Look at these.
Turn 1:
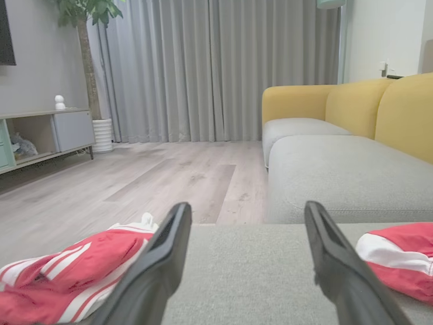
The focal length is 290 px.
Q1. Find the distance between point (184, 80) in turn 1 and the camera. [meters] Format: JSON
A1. {"answer_m": 3.8}

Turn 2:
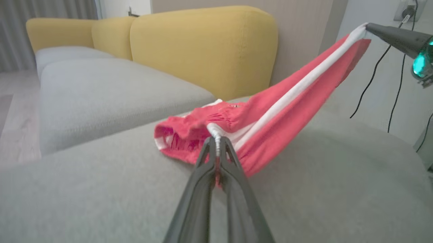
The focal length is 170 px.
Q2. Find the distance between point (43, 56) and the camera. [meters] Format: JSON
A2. {"answer_m": 1.3}

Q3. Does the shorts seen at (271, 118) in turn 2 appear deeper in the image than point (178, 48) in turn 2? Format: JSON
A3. {"answer": false}

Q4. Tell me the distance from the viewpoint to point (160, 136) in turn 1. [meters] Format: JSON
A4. {"answer_m": 4.0}

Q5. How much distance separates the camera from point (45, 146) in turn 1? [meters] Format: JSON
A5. {"answer_m": 2.5}

